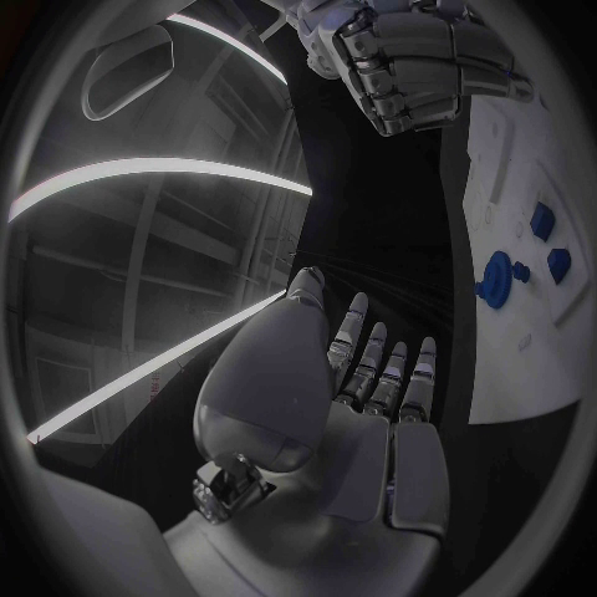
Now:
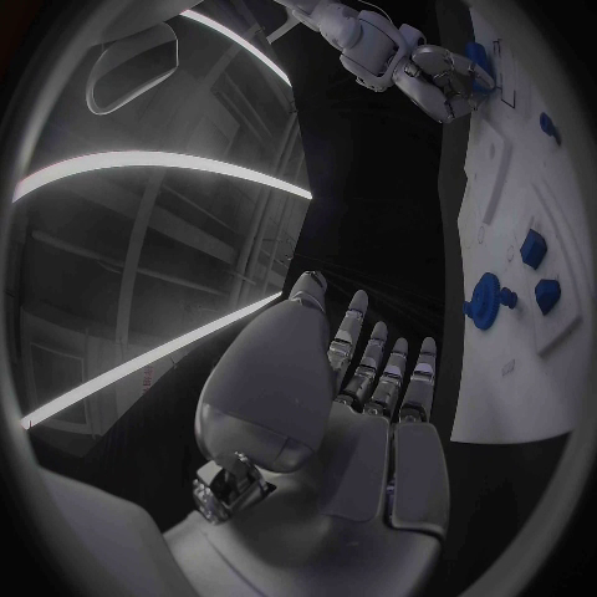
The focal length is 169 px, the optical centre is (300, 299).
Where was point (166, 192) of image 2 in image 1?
[165, 197]
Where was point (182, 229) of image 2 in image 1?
[183, 233]
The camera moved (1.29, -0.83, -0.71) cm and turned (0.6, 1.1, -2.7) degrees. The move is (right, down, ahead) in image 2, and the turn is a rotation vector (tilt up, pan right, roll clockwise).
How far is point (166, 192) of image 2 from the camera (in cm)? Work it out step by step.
Match in image 1: (165, 197)
Lens distortion: too large to triangulate
Estimated depth ≈ 155.6 cm
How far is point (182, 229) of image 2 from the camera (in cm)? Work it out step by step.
Match in image 1: (183, 233)
Lens distortion: too large to triangulate
Estimated depth ≈ 180.6 cm
